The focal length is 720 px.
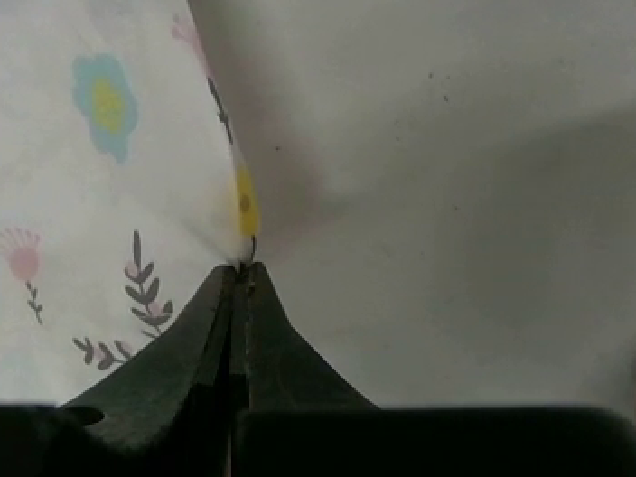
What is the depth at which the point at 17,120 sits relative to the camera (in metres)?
0.188

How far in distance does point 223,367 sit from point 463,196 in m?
0.083

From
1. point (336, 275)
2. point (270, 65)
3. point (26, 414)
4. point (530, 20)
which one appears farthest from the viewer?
point (336, 275)

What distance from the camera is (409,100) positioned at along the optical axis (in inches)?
5.95

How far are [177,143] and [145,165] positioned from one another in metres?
0.015

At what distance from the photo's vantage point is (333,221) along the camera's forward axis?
0.174 m

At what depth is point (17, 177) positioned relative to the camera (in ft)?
0.656

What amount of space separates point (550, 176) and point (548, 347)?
47 millimetres

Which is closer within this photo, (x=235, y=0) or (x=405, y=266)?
(x=235, y=0)

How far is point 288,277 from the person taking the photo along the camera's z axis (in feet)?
0.618

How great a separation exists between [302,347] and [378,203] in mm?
74

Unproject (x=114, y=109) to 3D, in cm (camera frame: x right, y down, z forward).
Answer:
(-5.0, -3.2, 17.2)

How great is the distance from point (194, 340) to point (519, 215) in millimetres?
87

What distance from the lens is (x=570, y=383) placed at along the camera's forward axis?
0.181 m

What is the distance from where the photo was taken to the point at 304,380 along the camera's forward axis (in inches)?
3.42

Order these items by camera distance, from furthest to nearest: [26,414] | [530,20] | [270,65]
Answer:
[270,65] > [530,20] > [26,414]

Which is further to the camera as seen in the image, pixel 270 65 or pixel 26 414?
pixel 270 65

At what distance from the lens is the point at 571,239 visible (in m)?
0.158

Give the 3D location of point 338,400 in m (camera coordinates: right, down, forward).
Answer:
(0.002, 0.018, 0.080)

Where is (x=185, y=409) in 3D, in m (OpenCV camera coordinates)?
(-0.014, 0.018, 0.075)

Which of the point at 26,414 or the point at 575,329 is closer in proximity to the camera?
the point at 26,414

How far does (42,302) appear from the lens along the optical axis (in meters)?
0.223

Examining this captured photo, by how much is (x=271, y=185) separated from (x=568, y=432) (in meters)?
0.143
